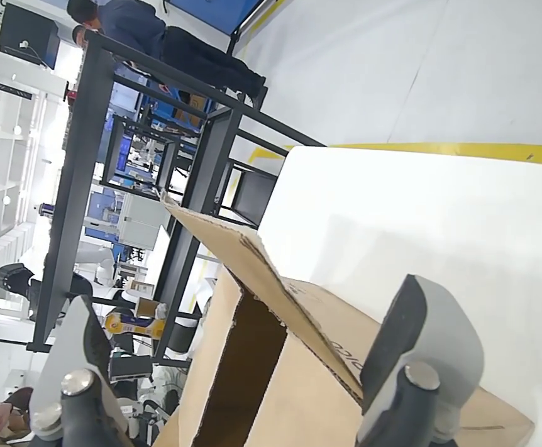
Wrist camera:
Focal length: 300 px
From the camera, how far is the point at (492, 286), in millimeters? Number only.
252

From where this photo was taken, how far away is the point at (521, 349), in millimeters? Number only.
218

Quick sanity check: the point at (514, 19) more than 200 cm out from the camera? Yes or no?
no

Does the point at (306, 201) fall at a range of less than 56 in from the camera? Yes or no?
yes

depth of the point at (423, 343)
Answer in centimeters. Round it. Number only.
7

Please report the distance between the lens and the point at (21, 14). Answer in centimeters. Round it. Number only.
260

